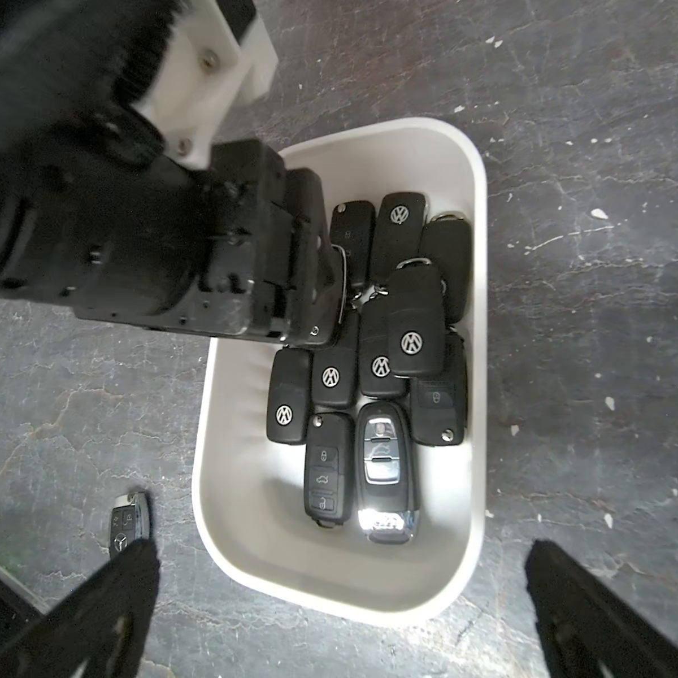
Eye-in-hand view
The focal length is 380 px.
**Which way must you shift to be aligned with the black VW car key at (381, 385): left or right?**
Right.

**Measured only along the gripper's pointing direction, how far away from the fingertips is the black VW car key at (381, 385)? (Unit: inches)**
5.6 in.

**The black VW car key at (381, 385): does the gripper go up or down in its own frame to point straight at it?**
Down.

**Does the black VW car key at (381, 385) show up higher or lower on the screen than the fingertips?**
Higher.

